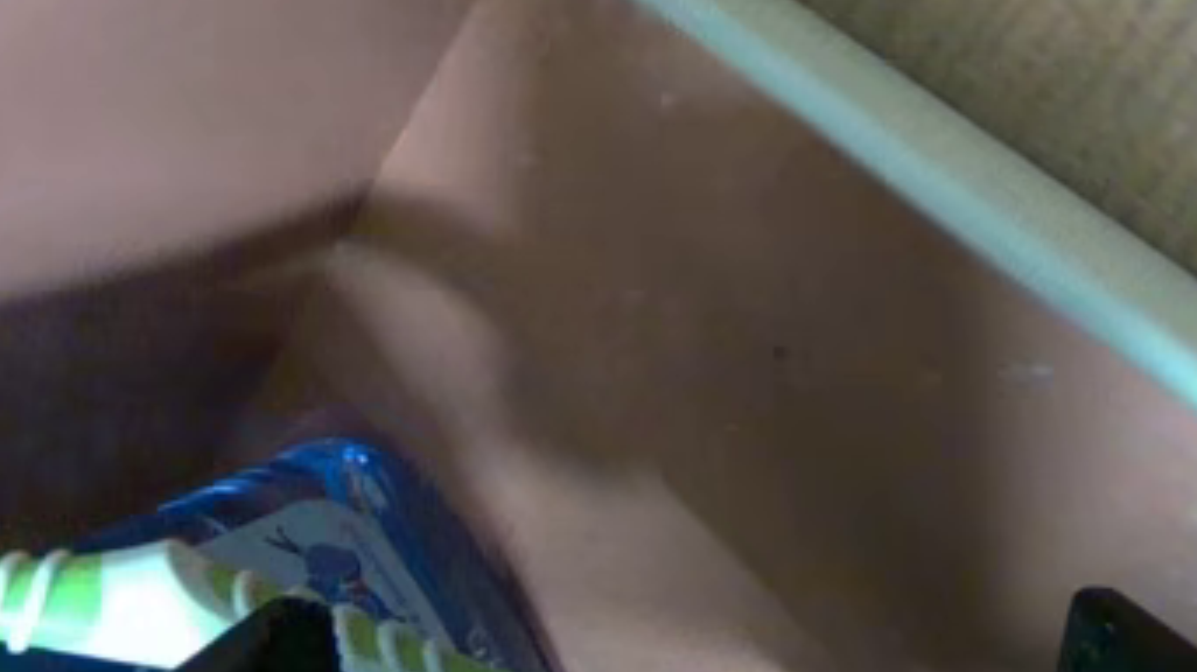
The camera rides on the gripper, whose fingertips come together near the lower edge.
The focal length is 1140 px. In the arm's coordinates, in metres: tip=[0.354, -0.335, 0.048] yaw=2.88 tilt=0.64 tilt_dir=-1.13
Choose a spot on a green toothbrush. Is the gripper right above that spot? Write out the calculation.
Green toothbrush: pixel (120, 603)
Going straight down, the gripper lands at: (842, 529)
Error right in the picture ~ -0.047 m
Error up in the picture ~ 0.001 m
Picture right, in the arm's axes = (cos(yaw), sin(yaw)) = (cos(2.88), sin(2.88)) = (-0.966, 0.259)
Picture up, in the arm's axes = (-sin(yaw), cos(yaw)) = (-0.259, -0.966)
Move = error right * picture right + error up * picture up = -0.047 * (-0.966, 0.259) + 0.001 * (-0.259, -0.966) = (0.045, -0.013) m
Target = tip + move = (0.354, -0.335) + (0.045, -0.013) = (0.399, -0.348) m
Length of the move = sqrt(0.045**2 + (-0.013)**2) = 0.047 m
Lined up (within 0.02 m)? 0.047 >= 0.02, so no
